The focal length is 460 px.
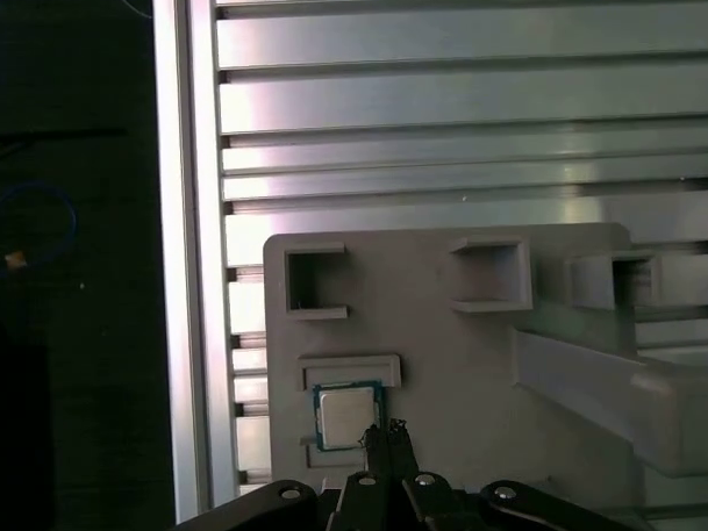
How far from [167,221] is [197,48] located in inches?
4.23

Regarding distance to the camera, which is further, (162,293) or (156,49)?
(162,293)

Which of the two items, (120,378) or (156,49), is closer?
(156,49)

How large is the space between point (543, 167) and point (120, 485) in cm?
121.0

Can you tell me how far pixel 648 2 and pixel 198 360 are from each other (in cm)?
35.6

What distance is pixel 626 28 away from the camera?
0.928ft

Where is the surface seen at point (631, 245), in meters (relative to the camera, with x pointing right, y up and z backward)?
(0.171, 0.012, -0.279)

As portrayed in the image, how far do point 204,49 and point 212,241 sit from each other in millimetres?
117

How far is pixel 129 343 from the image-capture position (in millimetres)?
1113

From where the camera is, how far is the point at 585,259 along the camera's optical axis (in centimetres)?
25.1

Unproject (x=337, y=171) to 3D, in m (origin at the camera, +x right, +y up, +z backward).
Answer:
(-0.010, 0.057, -0.278)

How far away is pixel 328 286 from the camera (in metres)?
0.268

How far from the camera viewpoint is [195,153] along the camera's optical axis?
0.280 metres

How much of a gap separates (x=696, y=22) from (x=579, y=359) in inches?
9.66

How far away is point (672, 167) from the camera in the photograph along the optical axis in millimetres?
280

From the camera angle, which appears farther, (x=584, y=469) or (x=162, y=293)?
(x=162, y=293)

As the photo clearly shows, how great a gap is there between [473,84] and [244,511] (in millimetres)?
264

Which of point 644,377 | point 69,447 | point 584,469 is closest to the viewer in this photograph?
point 644,377

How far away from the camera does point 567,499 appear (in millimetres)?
266

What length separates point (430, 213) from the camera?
276mm

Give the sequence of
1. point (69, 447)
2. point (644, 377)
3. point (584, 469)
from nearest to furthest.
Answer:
1. point (644, 377)
2. point (584, 469)
3. point (69, 447)

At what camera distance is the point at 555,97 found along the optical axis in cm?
28.0

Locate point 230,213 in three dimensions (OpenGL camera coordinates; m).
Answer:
(-0.075, 0.032, -0.280)
